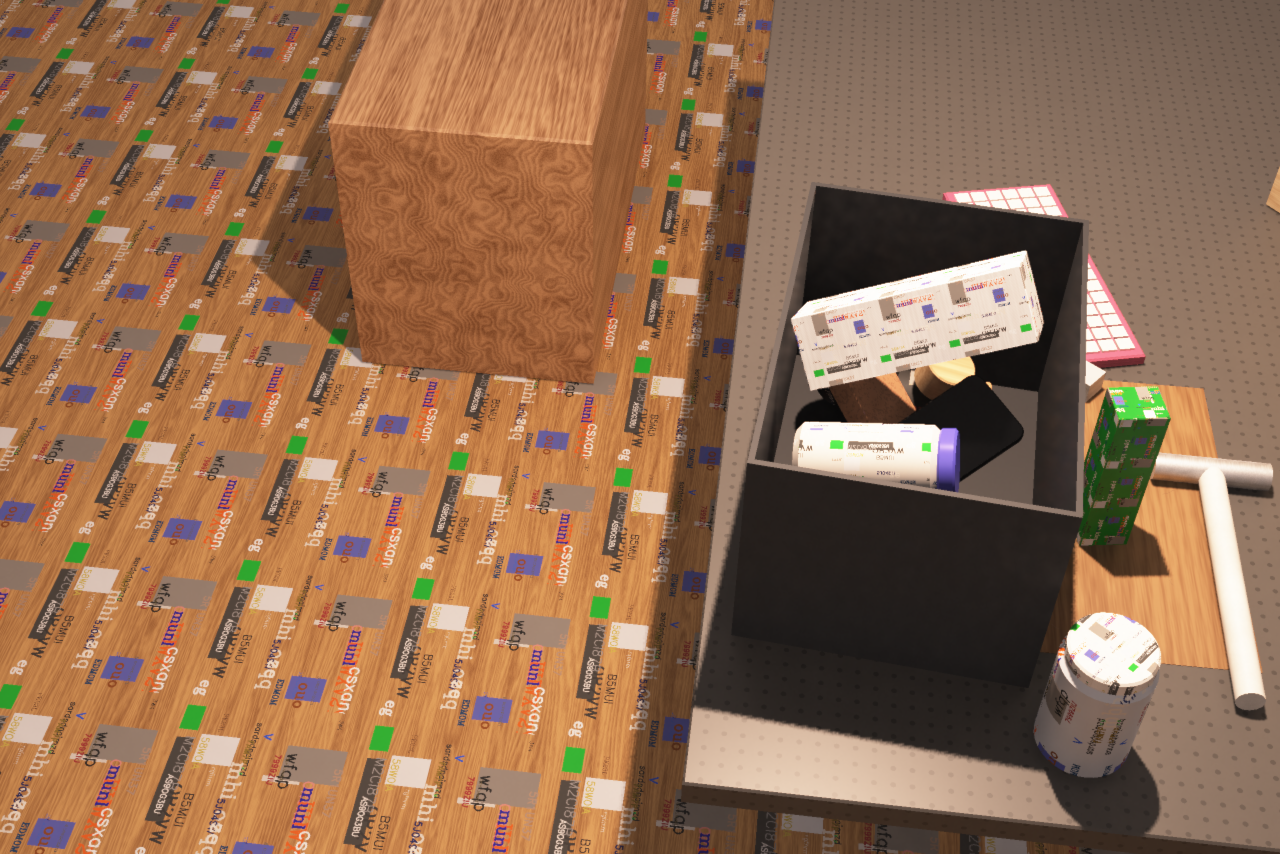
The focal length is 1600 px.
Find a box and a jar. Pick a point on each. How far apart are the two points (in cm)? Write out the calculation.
Box: pixel (919, 321), depth ≈ 133.4 cm
Jar: pixel (882, 452), depth ≈ 133.1 cm
Difference across the image ≈ 11.4 cm
Depth difference = 133.4 − 133.1 = 0.3 cm
Total distance = √(difference across the image² + depth difference²) = √(11.4² + 0.3²) = 11.4 cm
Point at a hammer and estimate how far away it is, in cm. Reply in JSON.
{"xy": [1226, 557], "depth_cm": 145.4}
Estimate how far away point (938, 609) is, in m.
1.332
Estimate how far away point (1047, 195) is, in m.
1.853
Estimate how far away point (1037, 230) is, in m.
1.501
